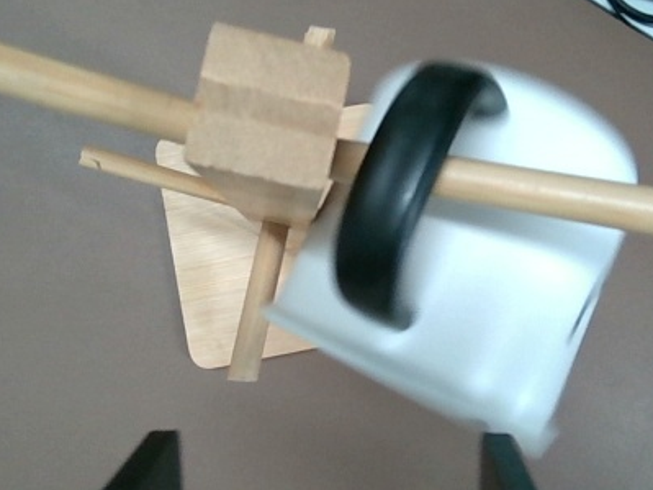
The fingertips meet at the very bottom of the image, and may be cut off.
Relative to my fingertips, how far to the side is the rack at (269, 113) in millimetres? left by 7
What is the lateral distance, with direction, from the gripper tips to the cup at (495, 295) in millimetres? right by 41
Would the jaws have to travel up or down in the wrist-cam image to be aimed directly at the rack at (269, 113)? up
